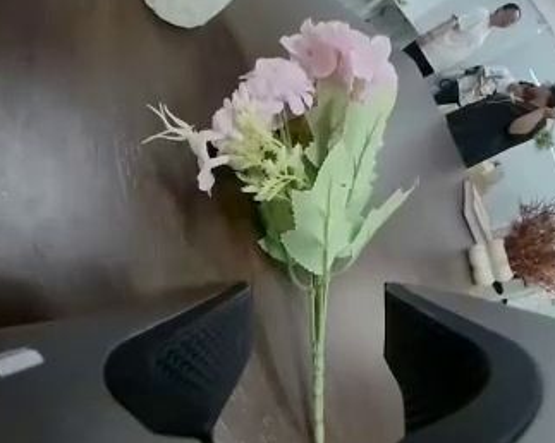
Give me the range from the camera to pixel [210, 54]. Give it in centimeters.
18.3 centimeters.
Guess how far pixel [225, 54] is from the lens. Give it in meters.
0.193 meters.
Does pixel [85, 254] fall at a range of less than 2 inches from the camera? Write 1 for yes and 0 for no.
0
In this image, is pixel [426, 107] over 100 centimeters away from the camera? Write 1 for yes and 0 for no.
0
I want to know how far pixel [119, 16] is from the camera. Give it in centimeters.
13.6 centimeters.
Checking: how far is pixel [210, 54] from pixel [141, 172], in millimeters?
120 millimeters.
